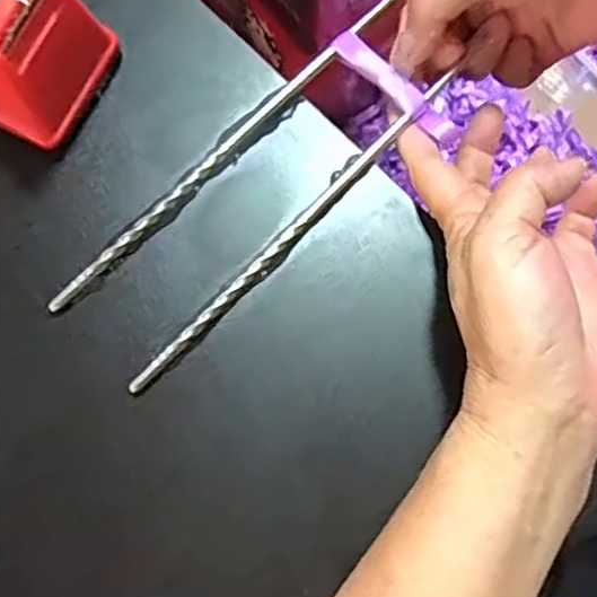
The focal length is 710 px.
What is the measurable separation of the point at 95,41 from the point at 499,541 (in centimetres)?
26.0

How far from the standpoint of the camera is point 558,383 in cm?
24.3

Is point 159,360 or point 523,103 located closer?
point 159,360

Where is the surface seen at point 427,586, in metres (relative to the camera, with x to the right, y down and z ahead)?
(0.043, 0.096, 0.238)

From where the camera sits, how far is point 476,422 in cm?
25.2

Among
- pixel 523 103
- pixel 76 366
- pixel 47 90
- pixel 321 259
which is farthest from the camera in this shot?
pixel 523 103

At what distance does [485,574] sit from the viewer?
0.782ft

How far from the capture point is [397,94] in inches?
12.55

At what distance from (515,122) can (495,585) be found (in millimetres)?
623

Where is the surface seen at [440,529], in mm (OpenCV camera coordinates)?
(49, 79, 244)

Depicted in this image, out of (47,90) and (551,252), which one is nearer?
(551,252)

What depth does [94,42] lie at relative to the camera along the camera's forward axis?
31.3 centimetres

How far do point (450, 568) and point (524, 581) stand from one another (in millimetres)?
30

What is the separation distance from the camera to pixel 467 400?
0.852ft

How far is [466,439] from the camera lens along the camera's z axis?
0.252 metres

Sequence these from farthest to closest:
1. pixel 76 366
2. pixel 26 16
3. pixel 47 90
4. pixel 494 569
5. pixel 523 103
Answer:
pixel 523 103 > pixel 76 366 > pixel 47 90 > pixel 26 16 > pixel 494 569

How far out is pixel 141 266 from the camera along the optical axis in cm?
68.3

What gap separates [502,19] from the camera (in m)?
0.328

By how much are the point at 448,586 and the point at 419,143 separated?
0.595 feet

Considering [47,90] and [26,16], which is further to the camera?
[47,90]

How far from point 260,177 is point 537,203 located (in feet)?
1.702

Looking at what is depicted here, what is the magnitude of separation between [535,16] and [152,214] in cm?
19.8

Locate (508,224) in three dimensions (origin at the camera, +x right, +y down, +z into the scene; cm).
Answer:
(7.5, -2.7, 25.3)
